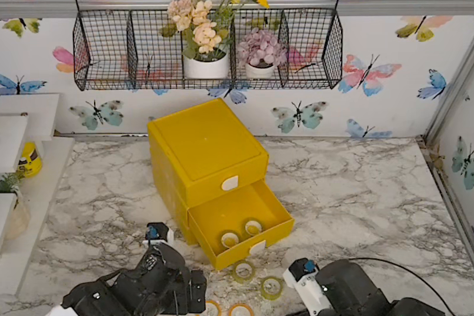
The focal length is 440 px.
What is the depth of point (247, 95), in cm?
118.1
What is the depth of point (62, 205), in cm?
109.7
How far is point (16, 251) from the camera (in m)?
1.000
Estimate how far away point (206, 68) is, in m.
0.941
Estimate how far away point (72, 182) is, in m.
1.145
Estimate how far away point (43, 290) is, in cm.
95.6
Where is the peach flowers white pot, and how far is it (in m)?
(201, 25), 0.819 m
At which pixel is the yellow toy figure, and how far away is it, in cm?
(32, 163), 109.5 cm
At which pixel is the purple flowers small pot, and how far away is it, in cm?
(260, 50), 88.7 cm
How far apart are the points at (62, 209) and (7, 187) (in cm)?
14.6
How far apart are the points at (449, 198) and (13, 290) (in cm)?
108.9
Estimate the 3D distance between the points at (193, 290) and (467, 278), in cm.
65.0
